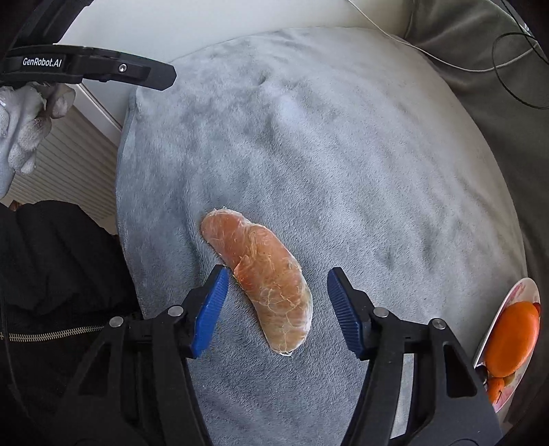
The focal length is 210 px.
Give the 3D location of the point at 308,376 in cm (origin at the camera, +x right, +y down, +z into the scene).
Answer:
(2.3, 11.2, 11.5)

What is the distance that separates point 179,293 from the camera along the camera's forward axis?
0.454ft

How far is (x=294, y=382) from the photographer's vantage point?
0.115 m

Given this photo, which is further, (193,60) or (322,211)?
(193,60)

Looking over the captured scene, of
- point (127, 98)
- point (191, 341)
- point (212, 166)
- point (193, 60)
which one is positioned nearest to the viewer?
point (191, 341)

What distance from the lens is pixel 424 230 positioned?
0.144 metres

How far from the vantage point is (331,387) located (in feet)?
0.366

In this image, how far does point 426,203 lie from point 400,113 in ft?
0.337

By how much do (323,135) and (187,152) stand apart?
0.399 ft

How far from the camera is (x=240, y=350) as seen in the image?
12.5cm

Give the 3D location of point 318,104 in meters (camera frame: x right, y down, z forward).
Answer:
(0.042, -0.108, 0.183)

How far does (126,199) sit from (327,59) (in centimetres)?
27.9

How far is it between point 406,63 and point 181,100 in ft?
1.023

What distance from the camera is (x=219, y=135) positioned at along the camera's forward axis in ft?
0.575

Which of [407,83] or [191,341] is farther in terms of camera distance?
[407,83]

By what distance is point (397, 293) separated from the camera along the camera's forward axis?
0.432 feet

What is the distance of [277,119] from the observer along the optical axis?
0.177 m

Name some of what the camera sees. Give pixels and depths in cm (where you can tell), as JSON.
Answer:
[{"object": "floral plate", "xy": [525, 292]}, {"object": "grey towel", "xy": [343, 154], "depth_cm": 16.7}, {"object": "peeled orange segment", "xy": [260, 278], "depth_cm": 11.9}]
